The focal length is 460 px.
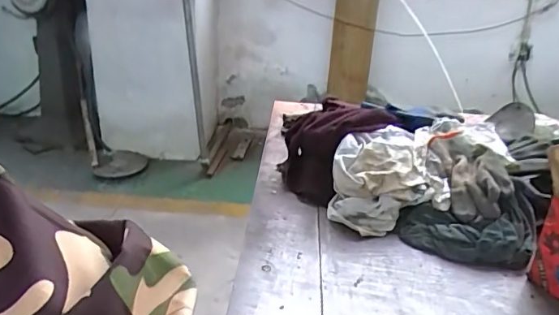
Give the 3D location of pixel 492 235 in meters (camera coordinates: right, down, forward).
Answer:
(0.287, 0.104, 0.629)

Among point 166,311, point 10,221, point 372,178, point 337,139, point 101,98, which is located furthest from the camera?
point 101,98

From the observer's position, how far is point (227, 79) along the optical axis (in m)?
2.24

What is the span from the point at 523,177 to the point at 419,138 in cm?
17.0

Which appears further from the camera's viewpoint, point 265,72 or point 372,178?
point 265,72

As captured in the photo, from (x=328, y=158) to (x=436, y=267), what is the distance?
0.23 m

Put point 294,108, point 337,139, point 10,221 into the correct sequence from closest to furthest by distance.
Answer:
point 10,221, point 337,139, point 294,108

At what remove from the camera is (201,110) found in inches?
74.78

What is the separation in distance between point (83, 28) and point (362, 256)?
1.76m

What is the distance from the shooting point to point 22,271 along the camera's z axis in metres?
0.21

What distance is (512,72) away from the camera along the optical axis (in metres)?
2.62

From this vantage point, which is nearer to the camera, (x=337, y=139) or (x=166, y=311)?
(x=166, y=311)

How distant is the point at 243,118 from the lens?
243.2 cm

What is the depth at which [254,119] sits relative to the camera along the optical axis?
2.37 metres

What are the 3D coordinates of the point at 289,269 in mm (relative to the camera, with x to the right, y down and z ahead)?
(12, 139, 579)

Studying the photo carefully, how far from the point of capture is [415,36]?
6.969ft

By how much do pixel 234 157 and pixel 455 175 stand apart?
1591mm

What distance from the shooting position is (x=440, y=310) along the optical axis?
53.3cm

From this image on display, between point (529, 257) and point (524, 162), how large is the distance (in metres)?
0.18

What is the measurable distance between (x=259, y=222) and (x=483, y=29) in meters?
2.22

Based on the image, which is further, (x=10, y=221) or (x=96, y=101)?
(x=96, y=101)

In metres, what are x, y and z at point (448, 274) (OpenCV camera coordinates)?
(0.217, 0.150, 0.601)

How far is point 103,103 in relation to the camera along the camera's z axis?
2.05 metres
